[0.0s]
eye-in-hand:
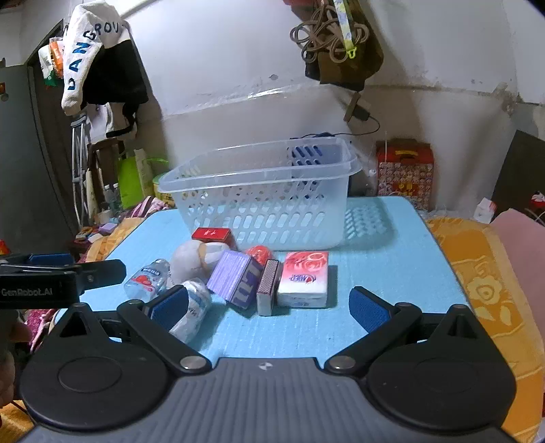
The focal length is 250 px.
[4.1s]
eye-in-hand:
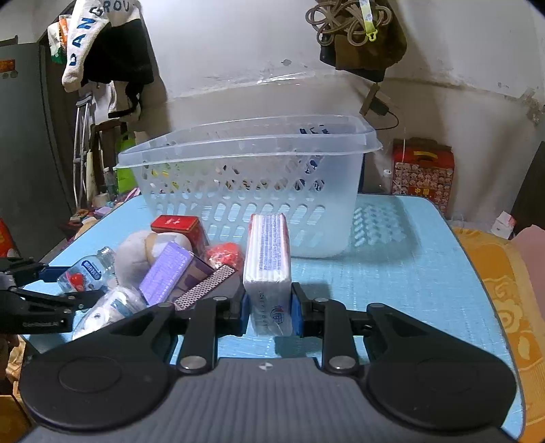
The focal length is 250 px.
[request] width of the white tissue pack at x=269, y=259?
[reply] 0.022 m
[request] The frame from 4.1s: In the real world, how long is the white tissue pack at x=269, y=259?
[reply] 0.071 m
